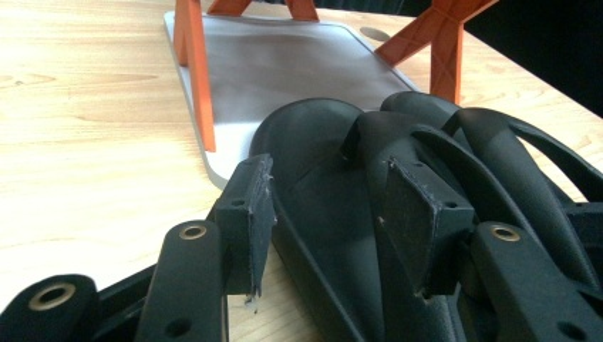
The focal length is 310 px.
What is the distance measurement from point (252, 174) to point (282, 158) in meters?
0.105

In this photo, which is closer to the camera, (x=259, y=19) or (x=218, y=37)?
(x=218, y=37)

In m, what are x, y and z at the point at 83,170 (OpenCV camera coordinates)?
(-0.132, -0.001, 0.185)

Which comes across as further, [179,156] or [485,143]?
[179,156]

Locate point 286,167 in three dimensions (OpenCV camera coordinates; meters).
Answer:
(-0.009, -0.002, 0.194)

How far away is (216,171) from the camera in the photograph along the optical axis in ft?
0.637

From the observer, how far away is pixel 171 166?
203 millimetres

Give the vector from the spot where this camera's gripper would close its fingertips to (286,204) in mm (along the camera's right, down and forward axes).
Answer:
(-18, 11, 60)

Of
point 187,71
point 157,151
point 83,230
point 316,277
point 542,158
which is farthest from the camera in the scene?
point 542,158

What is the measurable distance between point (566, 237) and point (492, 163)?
0.048m

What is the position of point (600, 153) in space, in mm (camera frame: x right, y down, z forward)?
(354, -21, 363)

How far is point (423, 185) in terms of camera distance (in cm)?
8.3

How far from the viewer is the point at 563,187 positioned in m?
0.293

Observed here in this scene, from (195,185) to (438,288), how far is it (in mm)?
157

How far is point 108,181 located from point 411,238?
6.95 inches

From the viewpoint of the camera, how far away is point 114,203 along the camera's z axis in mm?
175

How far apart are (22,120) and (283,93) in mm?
188

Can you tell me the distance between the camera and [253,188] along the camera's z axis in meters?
0.083

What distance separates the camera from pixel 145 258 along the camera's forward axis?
0.157 meters

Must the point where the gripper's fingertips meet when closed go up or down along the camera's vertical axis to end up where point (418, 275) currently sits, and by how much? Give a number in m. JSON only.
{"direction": "down", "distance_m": 0.020}

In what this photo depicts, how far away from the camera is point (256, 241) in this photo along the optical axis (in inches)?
3.15

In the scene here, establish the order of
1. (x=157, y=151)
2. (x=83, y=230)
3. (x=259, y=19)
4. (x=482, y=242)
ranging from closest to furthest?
(x=482, y=242) → (x=83, y=230) → (x=157, y=151) → (x=259, y=19)

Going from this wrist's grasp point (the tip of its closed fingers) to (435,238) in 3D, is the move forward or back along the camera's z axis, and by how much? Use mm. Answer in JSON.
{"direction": "back", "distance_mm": 39}

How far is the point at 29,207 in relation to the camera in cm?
16.2

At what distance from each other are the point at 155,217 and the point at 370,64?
0.292 metres

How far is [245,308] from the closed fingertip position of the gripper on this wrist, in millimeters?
79

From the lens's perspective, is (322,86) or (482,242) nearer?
(482,242)
